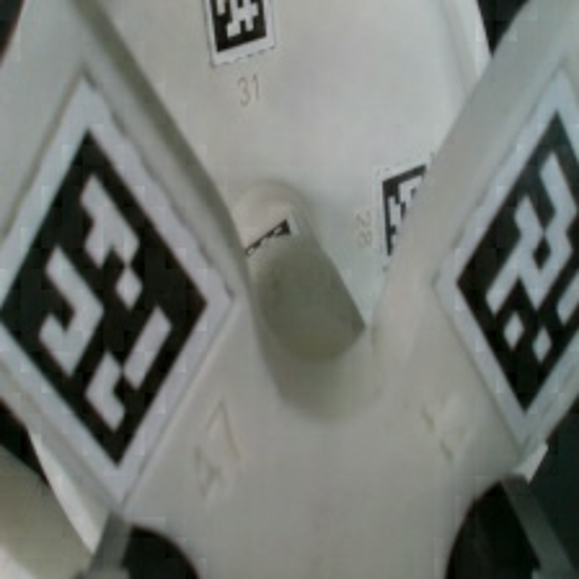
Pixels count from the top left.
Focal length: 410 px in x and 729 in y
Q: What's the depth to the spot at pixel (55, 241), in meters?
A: About 0.048 metres
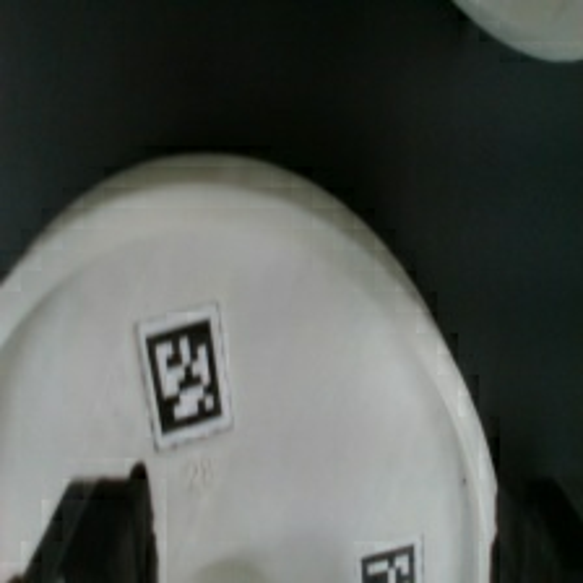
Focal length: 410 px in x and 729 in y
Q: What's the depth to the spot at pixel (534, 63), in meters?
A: About 0.123 metres
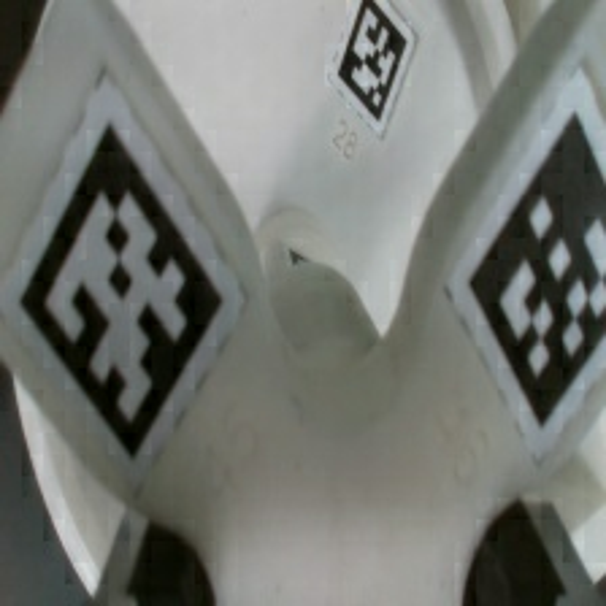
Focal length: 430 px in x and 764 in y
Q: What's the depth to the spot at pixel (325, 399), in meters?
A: About 0.068 metres
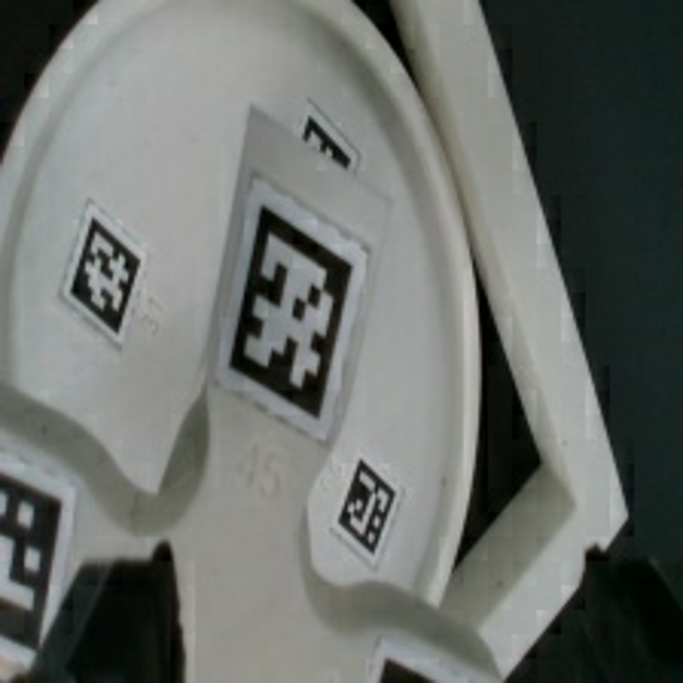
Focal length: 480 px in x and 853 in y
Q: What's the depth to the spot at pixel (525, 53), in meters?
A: About 0.213 metres
